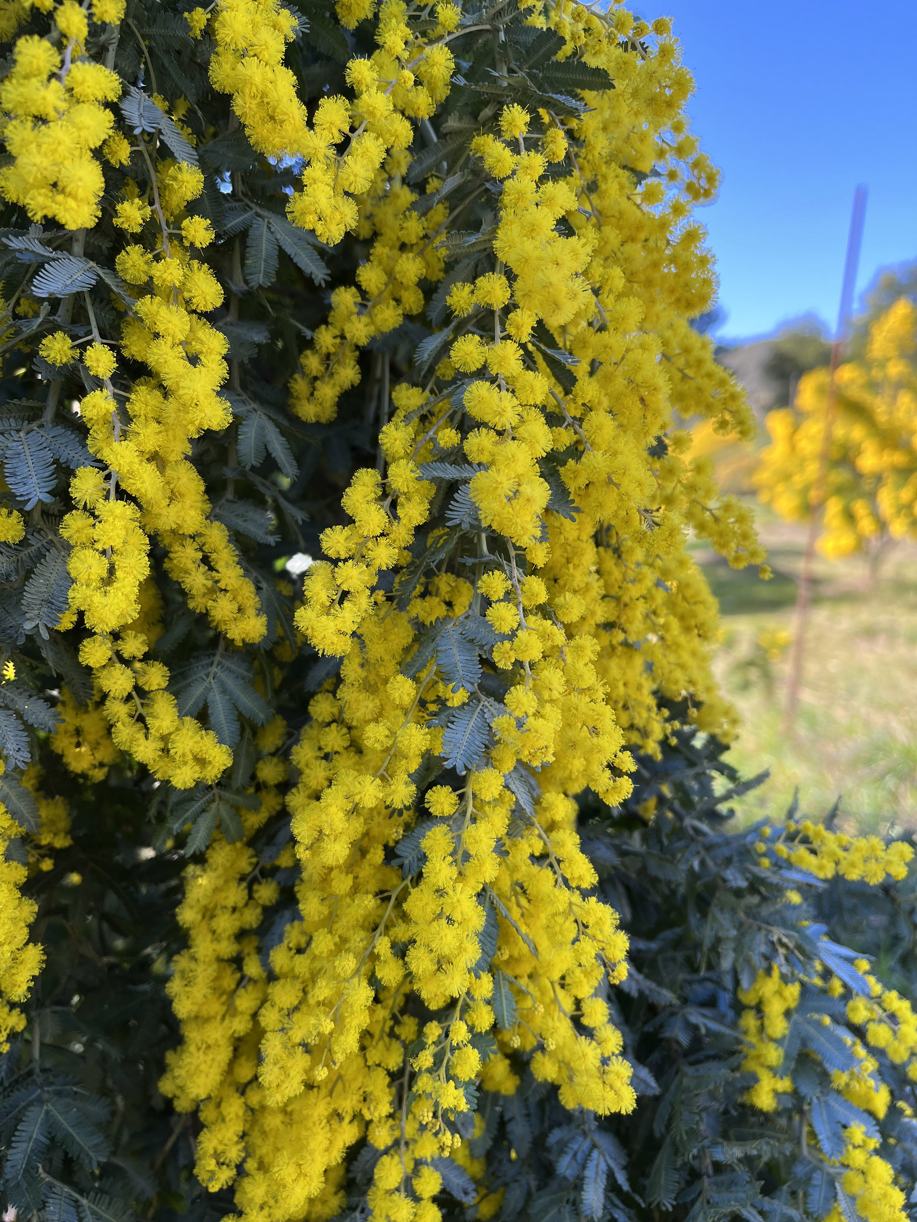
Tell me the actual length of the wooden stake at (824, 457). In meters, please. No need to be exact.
1.6
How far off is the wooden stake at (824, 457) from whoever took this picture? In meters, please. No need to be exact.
2.6
